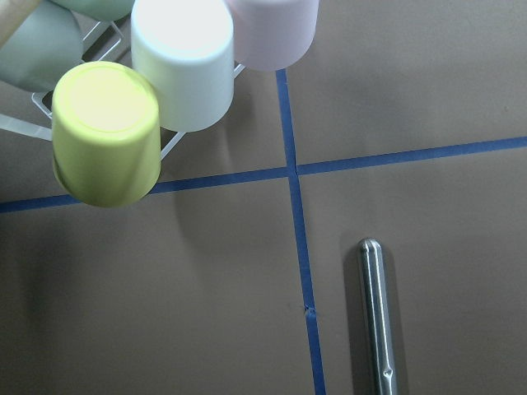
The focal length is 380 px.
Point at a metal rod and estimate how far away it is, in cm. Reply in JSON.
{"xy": [372, 262], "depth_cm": 34.3}
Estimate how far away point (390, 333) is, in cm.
34.7
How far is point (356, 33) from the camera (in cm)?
36.2
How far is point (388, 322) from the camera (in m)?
0.344
